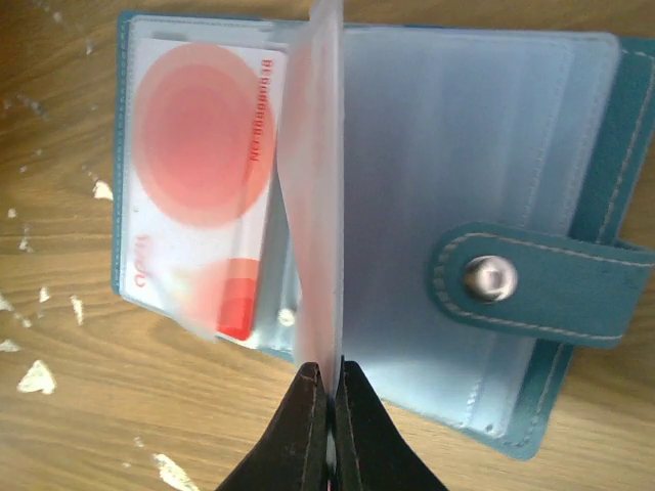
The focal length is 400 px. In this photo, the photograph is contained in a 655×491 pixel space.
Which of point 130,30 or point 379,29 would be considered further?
point 130,30

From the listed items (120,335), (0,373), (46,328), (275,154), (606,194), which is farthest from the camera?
(0,373)

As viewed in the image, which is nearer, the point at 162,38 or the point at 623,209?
the point at 623,209

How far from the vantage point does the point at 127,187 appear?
0.439 ft

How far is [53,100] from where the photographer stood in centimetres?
16.6

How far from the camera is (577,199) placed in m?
0.085

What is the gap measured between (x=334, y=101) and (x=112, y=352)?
0.150 meters

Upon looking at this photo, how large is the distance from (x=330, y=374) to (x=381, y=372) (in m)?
0.028

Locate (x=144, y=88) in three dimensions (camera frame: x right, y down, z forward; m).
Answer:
(-0.057, -0.049, 0.124)

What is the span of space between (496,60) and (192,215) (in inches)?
3.69

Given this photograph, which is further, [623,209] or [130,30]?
[130,30]

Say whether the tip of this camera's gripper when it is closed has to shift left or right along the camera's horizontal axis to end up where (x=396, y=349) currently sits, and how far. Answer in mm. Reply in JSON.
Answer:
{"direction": "right", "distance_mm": 17}

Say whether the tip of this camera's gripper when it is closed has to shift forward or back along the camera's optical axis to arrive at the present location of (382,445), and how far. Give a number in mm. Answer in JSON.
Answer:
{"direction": "back", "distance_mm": 38}

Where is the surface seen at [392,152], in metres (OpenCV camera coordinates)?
(0.016, -0.023, 0.100)

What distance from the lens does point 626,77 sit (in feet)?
0.261

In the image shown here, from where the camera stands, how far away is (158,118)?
0.406 ft

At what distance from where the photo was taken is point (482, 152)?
9.2cm

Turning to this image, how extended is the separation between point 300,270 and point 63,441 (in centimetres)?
18.4

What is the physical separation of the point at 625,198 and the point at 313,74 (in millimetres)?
77

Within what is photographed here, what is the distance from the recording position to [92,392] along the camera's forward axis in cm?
18.8

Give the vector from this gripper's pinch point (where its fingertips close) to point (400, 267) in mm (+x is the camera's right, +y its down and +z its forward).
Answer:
(18, -28, 8)

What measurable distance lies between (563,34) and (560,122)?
18 mm

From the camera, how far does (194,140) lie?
0.393ft

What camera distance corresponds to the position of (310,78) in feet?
0.334

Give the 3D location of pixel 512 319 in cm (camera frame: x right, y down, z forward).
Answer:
(3.9, 1.6, 8.5)

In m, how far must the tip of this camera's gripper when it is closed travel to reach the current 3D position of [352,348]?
0.016

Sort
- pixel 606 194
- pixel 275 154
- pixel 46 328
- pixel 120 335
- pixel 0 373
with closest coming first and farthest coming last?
pixel 606 194, pixel 275 154, pixel 120 335, pixel 46 328, pixel 0 373
